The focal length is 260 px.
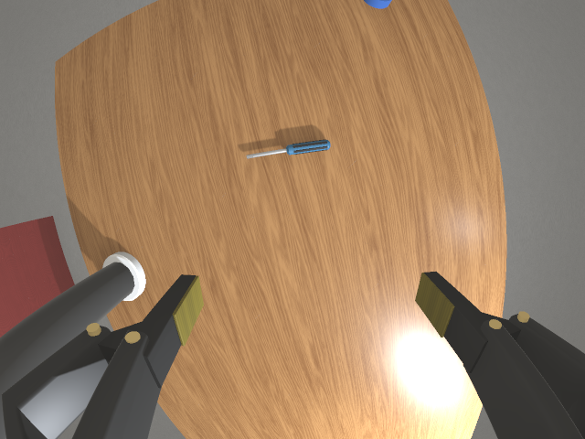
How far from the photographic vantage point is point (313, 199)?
394 millimetres

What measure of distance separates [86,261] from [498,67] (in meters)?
2.080

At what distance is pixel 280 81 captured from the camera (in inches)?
14.34

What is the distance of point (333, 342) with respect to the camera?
43.6 centimetres

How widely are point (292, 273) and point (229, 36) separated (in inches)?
15.95

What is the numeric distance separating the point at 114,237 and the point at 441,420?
925mm

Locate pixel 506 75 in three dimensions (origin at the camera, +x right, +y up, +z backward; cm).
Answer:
(134.9, 90.6, -107.0)

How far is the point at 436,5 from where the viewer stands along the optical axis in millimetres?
339

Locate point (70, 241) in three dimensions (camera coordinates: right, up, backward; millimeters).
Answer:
(-1322, -134, -1160)

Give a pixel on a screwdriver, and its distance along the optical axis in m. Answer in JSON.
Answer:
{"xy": [298, 148], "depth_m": 0.367}

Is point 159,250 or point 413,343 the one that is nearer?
point 159,250

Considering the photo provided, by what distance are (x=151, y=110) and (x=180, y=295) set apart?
1.310 feet

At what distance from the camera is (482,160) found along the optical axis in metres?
0.391

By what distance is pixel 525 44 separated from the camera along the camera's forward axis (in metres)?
1.024

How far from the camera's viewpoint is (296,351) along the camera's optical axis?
17.20 inches

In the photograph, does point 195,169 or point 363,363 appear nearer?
point 195,169

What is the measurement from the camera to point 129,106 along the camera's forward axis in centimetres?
36.0
